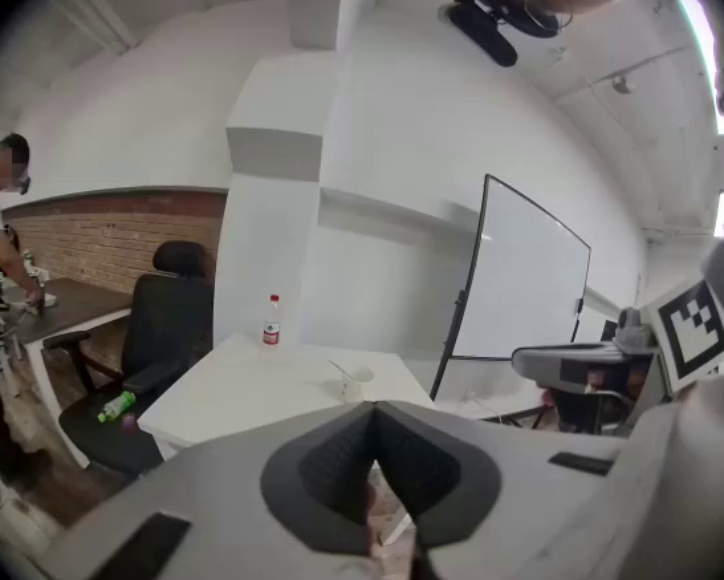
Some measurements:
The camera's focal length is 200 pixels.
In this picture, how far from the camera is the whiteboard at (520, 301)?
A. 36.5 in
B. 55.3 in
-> A
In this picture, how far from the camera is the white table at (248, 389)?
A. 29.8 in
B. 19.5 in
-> B
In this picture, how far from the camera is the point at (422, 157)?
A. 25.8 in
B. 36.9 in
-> B
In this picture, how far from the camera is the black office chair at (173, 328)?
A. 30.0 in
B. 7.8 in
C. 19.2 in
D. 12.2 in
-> A
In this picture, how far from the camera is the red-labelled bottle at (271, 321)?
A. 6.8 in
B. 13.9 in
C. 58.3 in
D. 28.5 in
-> D
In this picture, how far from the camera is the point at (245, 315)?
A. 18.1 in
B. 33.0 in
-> B
